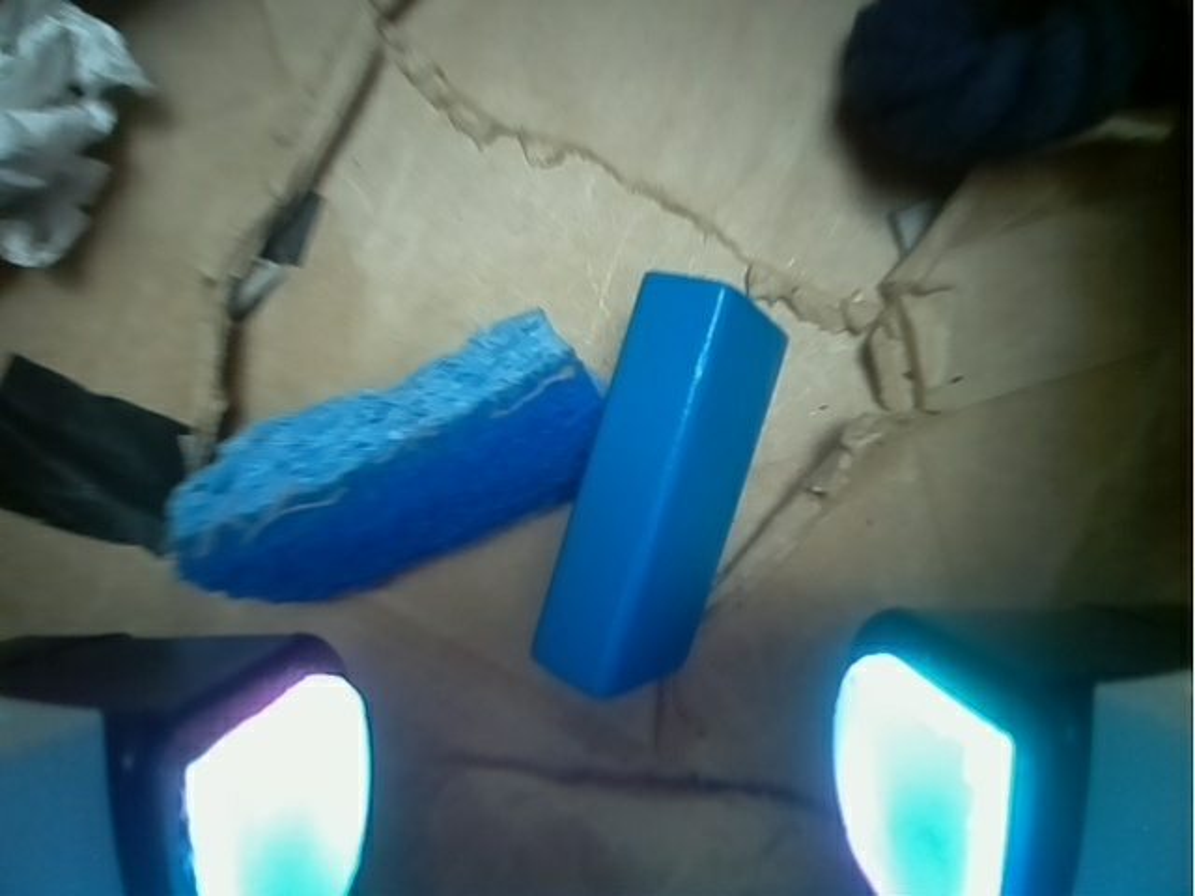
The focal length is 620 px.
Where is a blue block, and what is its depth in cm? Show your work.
Location: (702, 353)
Edge pixels: (598, 695), (723, 284)
Span in the image = sqrt((723 - 598)**2 + (695 - 284)**2) = 430 px
Actual span ~ 6.1 cm
Depth = focal length * actual span / span in the image = 620 * 6.1 / 430 = 8.8 cm
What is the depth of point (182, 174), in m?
0.11
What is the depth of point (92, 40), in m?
0.09
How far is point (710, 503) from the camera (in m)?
0.10
